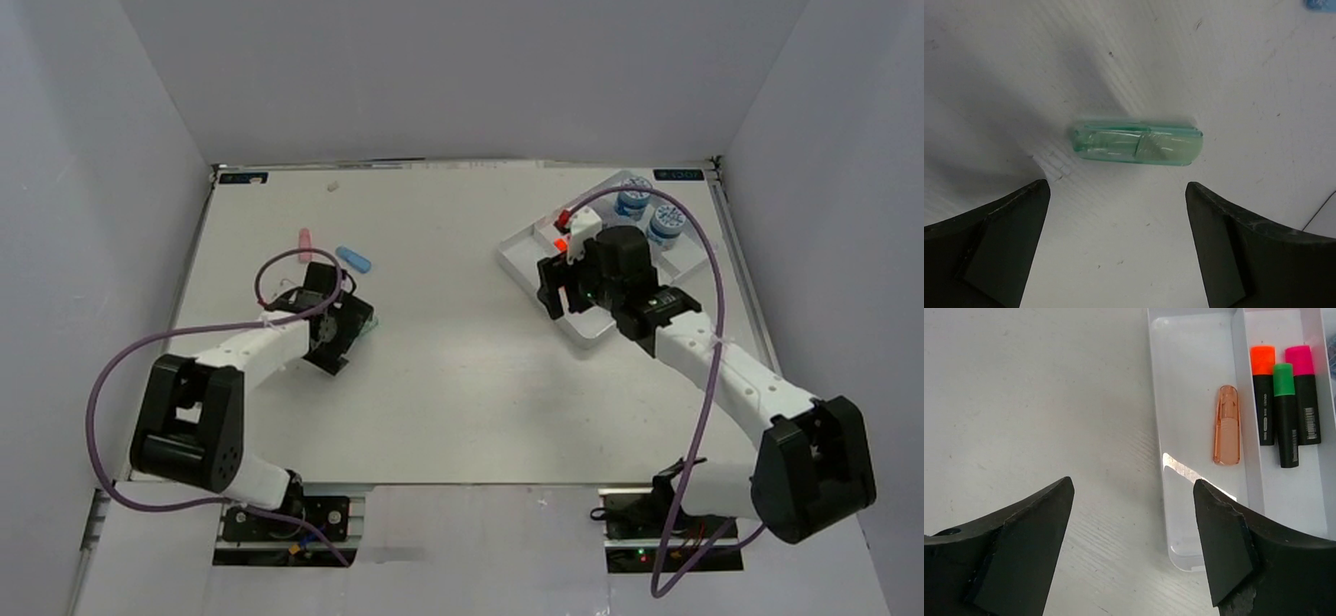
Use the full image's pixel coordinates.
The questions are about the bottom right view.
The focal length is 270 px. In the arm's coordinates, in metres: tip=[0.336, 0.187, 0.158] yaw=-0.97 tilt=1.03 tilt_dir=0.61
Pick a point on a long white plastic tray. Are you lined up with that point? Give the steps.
Long white plastic tray: at (1189, 361)
Where the gripper would land if it went straight down: (1139, 489)
Offset right in the picture: about 0.053 m
Offset up in the picture: about 0.139 m
Picture right, in the arm's axes = (cos(yaw), sin(yaw)) = (cos(-0.97), sin(-0.97)) = (0.565, -0.825)
Picture up, in the arm's axes = (-sin(yaw), cos(yaw)) = (0.825, 0.565)
Move = offset right * picture right + offset up * picture up = 0.053 * (0.565, -0.825) + 0.139 * (0.825, 0.565) = (0.145, 0.035) m
Goal = tip + move = (0.336, 0.187) + (0.145, 0.035) = (0.481, 0.222) m
Length of the move = sqrt(0.145^2 + 0.035^2) = 0.149 m
Lined up (within 0.02 m)? 0.149 >= 0.02, so no
